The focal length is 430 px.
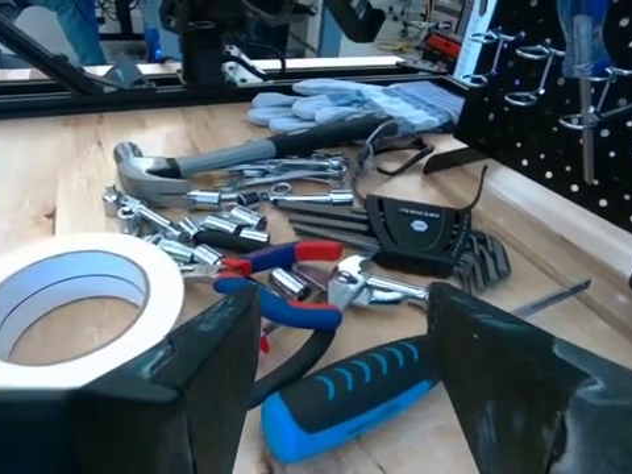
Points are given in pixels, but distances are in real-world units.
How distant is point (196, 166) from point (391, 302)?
210 millimetres

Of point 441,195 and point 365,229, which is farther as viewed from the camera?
point 441,195

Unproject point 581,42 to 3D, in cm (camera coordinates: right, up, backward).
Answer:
(18.0, 13.2, -29.6)

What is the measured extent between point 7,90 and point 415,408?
55.2 cm

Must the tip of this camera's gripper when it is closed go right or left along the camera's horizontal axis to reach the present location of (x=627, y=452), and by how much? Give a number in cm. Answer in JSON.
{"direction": "right", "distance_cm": 3.1}

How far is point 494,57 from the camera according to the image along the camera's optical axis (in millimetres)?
399

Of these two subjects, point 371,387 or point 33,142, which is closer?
point 371,387

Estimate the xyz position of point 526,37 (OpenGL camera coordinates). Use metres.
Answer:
(0.180, 0.172, -0.372)

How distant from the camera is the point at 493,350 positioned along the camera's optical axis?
7.8cm

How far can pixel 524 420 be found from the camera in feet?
0.232

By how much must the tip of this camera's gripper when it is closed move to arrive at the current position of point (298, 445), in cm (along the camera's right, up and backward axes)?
(-1.4, -7.0, -7.1)

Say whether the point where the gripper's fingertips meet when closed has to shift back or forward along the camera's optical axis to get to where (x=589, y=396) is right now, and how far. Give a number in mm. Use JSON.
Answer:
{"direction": "back", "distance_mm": 51}

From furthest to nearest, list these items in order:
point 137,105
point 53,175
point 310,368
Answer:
point 137,105 → point 53,175 → point 310,368

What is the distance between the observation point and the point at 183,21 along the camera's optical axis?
1.557ft

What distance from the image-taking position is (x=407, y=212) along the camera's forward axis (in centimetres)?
33.9

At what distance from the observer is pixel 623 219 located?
0.353m

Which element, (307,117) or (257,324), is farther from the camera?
(307,117)

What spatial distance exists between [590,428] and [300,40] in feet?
8.015

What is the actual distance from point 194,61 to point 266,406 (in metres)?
0.452

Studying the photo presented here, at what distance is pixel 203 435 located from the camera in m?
0.066

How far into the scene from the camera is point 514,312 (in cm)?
29.5

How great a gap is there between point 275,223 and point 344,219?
2.19 inches

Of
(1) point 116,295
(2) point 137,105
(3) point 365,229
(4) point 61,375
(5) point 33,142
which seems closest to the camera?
(4) point 61,375

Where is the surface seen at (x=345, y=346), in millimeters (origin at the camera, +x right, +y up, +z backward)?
(17, -65, -256)

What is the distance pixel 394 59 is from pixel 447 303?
2.412 feet

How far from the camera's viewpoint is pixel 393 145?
1.548 ft

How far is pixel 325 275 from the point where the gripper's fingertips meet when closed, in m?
0.182
